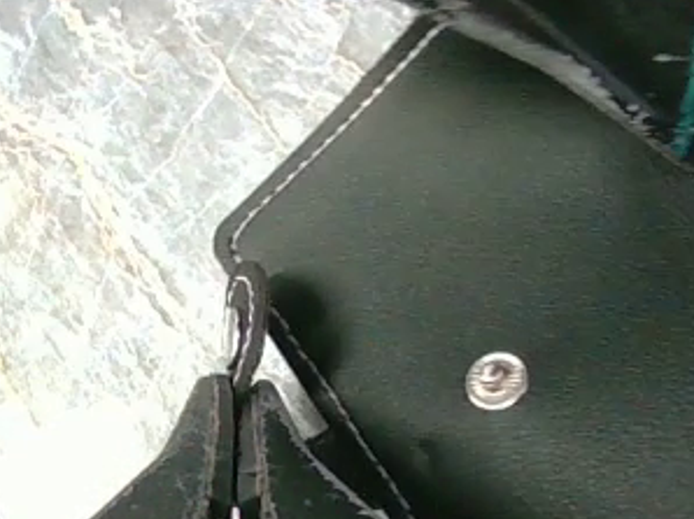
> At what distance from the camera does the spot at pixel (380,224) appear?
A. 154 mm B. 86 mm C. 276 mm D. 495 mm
A. 154 mm
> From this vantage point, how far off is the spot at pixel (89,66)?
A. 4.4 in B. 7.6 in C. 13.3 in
B. 7.6 in
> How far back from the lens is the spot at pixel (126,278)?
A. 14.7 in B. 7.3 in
B. 7.3 in
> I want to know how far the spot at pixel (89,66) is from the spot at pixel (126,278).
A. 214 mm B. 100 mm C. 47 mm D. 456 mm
C. 47 mm
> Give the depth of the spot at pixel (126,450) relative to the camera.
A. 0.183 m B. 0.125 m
A. 0.183 m
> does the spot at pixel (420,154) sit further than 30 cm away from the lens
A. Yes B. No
B. No
